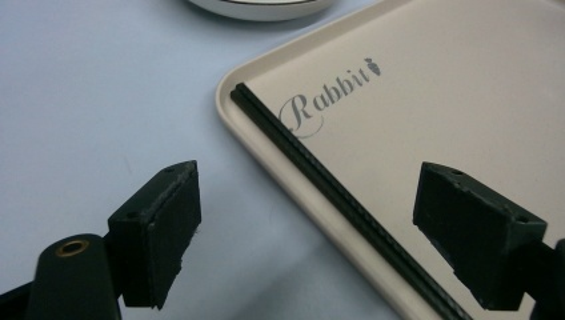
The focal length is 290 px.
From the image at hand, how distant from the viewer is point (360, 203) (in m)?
0.163

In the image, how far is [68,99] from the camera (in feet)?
0.626

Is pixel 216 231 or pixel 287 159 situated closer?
pixel 216 231

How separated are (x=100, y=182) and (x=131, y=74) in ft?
0.286

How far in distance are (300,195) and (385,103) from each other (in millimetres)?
103

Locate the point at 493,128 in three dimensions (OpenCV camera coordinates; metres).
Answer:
(0.150, -0.022, 0.203)

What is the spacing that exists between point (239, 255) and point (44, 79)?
18.4cm

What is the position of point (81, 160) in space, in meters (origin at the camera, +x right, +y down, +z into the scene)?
(-0.117, 0.000, 0.168)

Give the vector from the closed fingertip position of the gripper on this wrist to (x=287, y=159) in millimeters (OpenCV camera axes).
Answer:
(-7, -8, 64)

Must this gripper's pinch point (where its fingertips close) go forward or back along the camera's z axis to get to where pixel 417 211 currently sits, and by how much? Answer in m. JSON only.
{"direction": "back", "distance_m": 0.019}

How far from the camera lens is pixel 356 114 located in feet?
0.659

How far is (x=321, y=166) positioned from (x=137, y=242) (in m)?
0.124

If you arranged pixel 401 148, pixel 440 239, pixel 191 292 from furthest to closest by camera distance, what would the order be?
pixel 401 148, pixel 191 292, pixel 440 239

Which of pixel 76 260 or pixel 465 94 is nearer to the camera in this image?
pixel 76 260

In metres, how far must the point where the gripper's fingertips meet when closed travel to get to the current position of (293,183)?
0.056

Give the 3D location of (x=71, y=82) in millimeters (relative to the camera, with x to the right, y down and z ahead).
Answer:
(-146, -54, 199)

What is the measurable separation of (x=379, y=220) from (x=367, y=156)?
0.042 m

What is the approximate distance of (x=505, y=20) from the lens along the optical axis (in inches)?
11.09

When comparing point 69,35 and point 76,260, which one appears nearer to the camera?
point 76,260

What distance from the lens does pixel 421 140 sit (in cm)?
19.3

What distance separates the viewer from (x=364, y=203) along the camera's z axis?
0.165 metres

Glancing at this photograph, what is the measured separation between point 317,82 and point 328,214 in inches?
4.10

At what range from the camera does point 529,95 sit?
0.225m

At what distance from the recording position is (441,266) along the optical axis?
0.148 meters

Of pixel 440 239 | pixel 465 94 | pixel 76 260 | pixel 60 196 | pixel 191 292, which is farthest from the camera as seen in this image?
pixel 465 94

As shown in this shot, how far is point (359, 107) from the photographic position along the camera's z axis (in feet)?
0.672

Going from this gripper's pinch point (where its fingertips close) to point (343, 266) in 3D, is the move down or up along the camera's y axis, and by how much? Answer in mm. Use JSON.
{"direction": "down", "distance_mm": 46}
